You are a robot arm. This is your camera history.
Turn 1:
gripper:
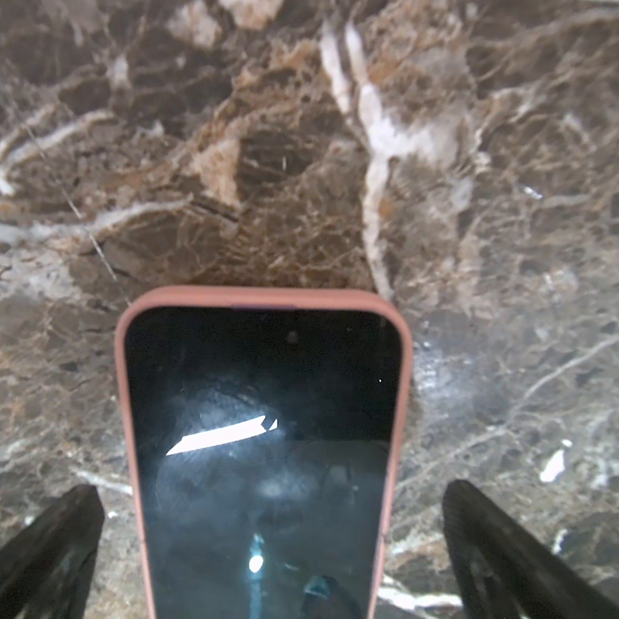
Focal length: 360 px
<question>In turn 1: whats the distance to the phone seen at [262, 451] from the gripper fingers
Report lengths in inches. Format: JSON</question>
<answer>{"estimate_in": 0.5}</answer>
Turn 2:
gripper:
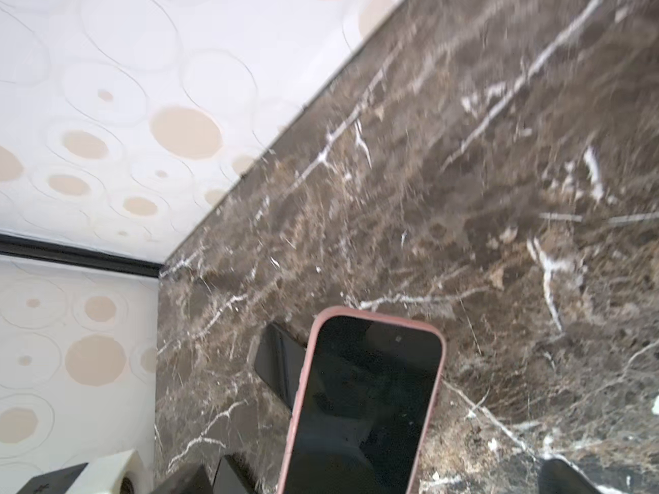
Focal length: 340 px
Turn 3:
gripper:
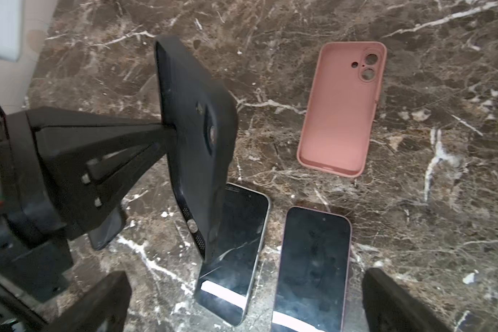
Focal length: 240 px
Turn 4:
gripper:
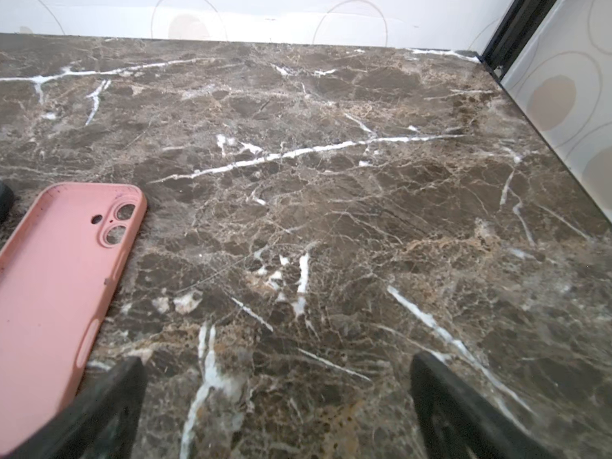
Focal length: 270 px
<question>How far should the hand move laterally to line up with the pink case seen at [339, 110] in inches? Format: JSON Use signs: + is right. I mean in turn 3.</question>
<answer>{"right_in": 4.5}</answer>
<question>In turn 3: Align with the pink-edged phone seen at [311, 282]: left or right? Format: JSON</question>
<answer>{"estimate": "right"}</answer>
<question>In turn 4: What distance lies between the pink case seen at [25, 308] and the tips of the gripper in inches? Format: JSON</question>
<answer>{"estimate_in": 6.0}</answer>
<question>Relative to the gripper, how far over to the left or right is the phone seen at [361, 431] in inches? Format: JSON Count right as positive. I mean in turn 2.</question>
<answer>{"right_in": -0.2}</answer>
